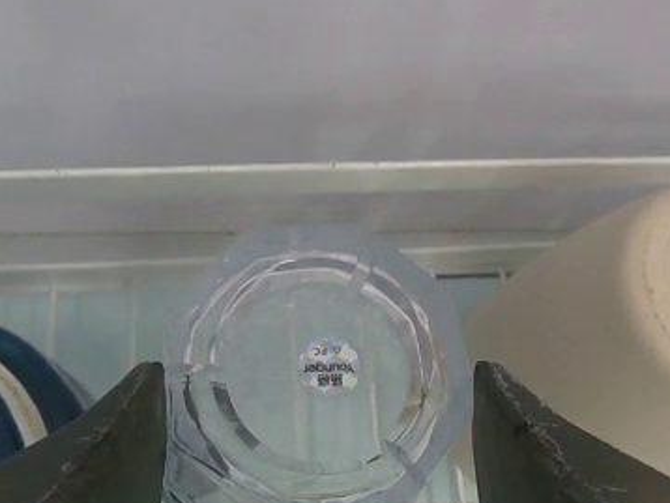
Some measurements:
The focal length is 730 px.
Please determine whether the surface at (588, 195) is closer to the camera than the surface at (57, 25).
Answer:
No
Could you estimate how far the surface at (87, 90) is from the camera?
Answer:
The camera is 8.8 inches from the surface at (87, 90).
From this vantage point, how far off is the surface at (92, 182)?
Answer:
It's about 7.5 inches away.
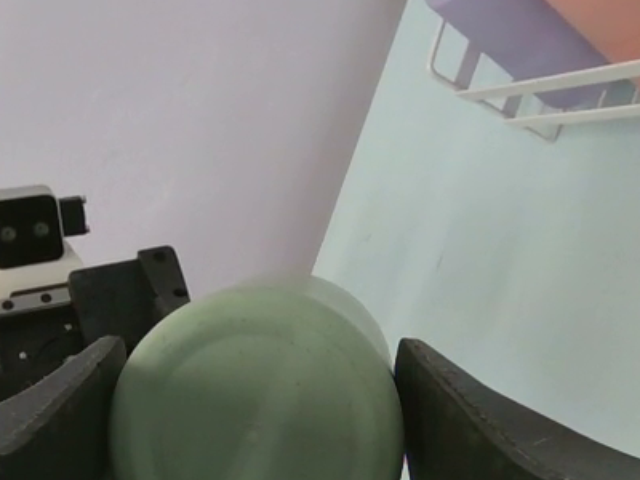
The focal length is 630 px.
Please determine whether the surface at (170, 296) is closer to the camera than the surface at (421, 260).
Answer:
Yes
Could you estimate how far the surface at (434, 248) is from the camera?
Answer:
The camera is 24.5 inches from the surface at (434, 248).
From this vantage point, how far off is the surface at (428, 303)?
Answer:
It's about 23.7 inches away.
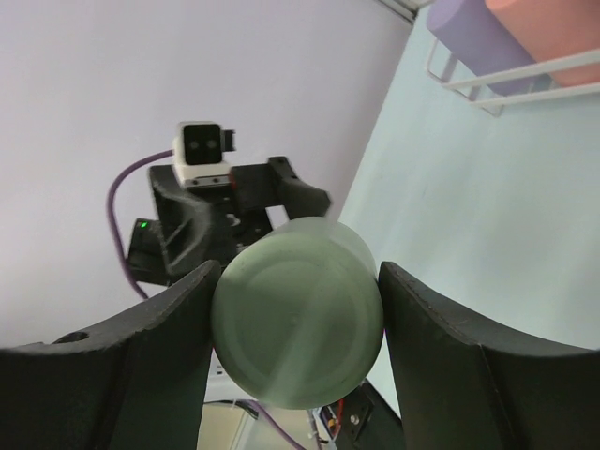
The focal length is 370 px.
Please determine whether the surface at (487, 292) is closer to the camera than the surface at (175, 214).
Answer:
No
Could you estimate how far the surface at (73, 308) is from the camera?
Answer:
The camera is 29.2 inches from the surface at (73, 308).
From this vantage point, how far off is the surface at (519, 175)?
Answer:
It's about 17.4 inches away.
